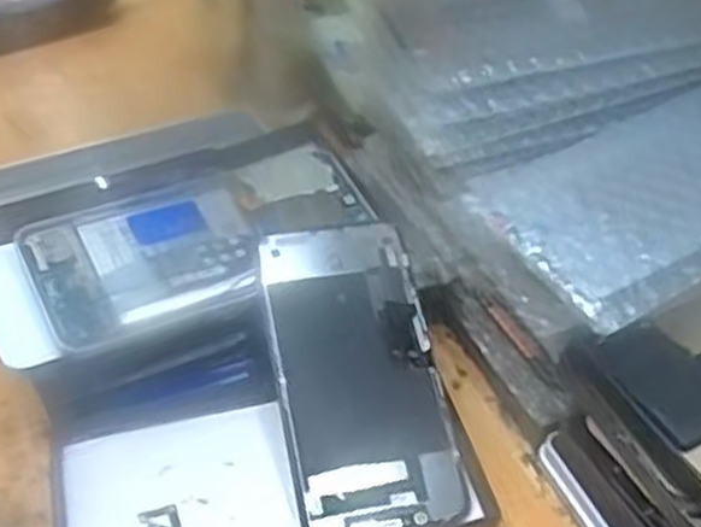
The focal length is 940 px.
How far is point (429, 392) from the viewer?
16.18 inches

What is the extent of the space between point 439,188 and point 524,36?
0.250 feet

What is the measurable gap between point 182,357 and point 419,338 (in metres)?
0.105

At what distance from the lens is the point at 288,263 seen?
1.424 feet

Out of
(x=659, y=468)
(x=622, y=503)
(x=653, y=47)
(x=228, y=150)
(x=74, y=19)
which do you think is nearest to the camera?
(x=659, y=468)

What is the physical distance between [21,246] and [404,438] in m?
0.190

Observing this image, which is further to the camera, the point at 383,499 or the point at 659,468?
the point at 383,499

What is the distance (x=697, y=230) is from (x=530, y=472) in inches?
5.06

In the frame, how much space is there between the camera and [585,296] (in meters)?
0.344

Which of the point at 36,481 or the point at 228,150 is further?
the point at 228,150

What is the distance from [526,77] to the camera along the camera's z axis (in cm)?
41.0

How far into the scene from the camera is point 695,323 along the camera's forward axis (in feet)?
1.218

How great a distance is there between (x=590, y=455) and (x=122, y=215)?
240 millimetres

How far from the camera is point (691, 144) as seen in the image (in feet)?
1.294

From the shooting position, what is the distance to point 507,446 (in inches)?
16.58

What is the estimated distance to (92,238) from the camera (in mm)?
442

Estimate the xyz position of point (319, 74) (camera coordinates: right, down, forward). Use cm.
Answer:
(-1.8, -11.7, 59.6)

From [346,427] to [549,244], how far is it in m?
0.117

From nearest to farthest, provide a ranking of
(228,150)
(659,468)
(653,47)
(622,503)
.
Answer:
(659,468)
(622,503)
(653,47)
(228,150)

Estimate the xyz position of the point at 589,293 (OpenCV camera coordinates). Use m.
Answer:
(0.089, 0.011, 0.345)

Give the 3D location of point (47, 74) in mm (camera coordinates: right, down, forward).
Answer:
(-197, -123, 643)

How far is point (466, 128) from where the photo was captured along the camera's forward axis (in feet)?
1.327

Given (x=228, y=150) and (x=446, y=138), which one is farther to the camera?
(x=228, y=150)
